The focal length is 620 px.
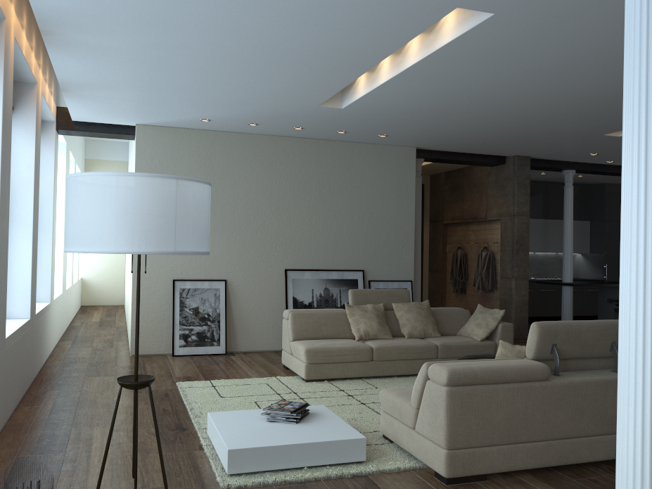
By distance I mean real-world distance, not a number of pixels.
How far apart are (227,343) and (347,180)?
2.84 metres

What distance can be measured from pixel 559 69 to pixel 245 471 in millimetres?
4105

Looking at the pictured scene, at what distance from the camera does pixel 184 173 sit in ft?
27.2

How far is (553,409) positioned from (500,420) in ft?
1.29

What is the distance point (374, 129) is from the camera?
321 inches

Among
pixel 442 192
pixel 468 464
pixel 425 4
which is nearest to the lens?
pixel 468 464

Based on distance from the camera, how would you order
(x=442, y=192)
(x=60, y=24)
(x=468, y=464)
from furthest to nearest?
(x=442, y=192)
(x=60, y=24)
(x=468, y=464)

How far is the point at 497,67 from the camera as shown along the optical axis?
531cm

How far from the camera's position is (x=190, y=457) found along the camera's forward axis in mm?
4175

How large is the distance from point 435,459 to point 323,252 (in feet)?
17.3

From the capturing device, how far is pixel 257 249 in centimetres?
860

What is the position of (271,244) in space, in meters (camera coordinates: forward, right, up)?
(8.67, -0.76, 0.00)

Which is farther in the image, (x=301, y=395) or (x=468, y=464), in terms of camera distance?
(x=301, y=395)

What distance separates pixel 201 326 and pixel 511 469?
17.1ft

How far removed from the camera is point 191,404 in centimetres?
554

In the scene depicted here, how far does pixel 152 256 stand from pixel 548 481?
229 inches

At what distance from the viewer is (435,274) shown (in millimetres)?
12396

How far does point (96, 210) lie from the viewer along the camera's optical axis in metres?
2.83

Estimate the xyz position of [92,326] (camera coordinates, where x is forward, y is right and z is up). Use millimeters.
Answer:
(11095, -4119, -1439)

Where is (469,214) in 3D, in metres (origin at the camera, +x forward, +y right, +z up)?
(11.24, 2.60, 0.53)

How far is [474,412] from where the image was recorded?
3771 millimetres

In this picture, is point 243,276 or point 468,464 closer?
point 468,464

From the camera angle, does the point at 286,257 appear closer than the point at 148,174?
No
